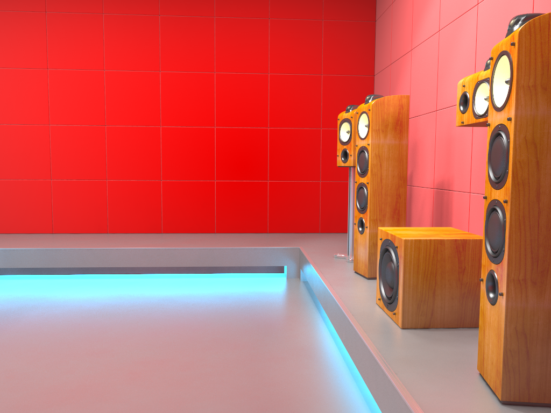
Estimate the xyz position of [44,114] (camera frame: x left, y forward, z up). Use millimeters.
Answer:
(2097, 4339, 834)

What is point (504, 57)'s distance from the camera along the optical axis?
4.26ft

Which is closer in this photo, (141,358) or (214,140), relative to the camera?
(141,358)

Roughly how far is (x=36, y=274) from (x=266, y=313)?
2119mm

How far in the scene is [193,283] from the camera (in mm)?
3626

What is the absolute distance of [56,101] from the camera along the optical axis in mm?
4336

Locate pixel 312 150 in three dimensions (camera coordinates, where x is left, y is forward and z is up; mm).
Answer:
(-355, 4529, 529)

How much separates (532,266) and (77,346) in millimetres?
2040

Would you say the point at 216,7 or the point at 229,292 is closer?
the point at 229,292

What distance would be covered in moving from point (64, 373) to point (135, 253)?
1713mm

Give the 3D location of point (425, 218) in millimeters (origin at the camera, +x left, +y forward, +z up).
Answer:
(-1019, 3233, -82)

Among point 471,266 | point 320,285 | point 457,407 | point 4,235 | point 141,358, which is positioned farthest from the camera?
point 4,235

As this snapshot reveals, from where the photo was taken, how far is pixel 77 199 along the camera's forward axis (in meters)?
4.42

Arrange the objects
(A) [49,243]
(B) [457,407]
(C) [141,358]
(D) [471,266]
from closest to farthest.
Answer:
(B) [457,407], (D) [471,266], (C) [141,358], (A) [49,243]

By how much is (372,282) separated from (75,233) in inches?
118

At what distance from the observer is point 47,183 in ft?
14.4

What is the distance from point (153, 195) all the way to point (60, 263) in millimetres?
1085

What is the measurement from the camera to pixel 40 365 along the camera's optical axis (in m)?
2.11

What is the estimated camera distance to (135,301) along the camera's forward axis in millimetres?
3124

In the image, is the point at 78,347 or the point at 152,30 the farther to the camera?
the point at 152,30

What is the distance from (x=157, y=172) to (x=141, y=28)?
1312mm

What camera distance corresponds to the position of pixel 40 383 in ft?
6.37

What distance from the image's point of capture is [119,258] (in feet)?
12.1
